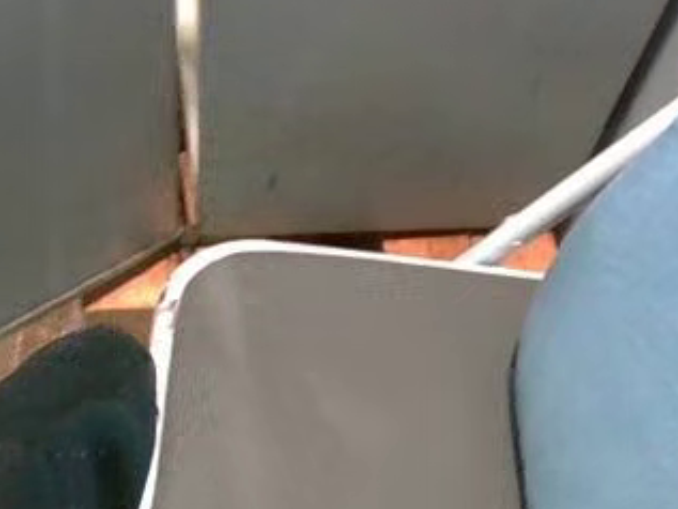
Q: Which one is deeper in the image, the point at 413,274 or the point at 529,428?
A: The point at 413,274.
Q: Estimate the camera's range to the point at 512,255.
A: 611 mm.
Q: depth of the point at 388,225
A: 879 mm.
